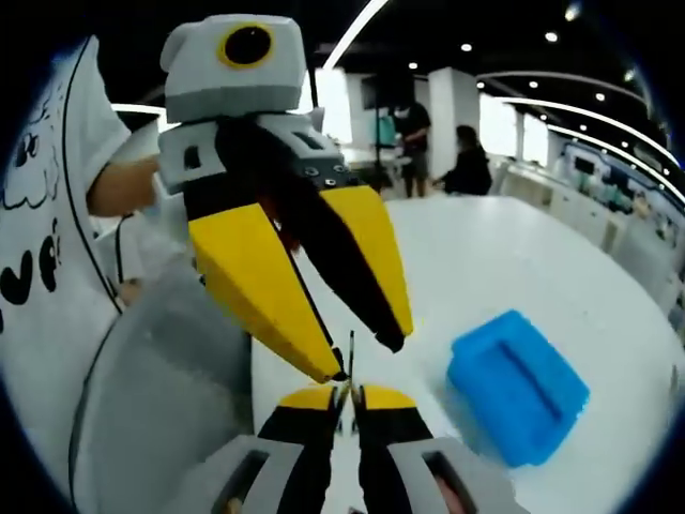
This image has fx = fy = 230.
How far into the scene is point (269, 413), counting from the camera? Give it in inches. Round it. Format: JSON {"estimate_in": 8}
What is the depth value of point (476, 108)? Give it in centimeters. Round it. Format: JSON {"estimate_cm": 265}
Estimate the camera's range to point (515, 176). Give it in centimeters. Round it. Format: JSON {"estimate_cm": 251}
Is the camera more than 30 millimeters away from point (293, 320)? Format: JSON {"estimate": true}
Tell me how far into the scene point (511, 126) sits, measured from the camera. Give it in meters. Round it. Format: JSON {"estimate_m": 3.41}
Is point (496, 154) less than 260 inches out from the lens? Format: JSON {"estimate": true}
